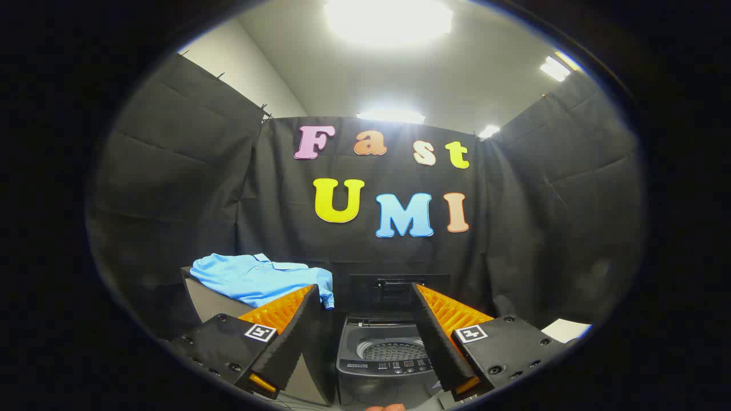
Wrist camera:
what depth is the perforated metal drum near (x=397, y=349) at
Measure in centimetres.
Looks like 41.4 cm.
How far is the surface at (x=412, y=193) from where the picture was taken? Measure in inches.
It's 46.3 in away.
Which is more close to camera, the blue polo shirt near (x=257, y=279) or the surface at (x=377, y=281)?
Looks like the blue polo shirt near (x=257, y=279).
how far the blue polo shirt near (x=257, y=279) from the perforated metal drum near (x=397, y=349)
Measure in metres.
That's roughly 0.459 m.
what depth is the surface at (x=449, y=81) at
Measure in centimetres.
Looks like 174.7 cm.
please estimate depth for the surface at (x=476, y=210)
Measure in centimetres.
That's 117.6 cm.
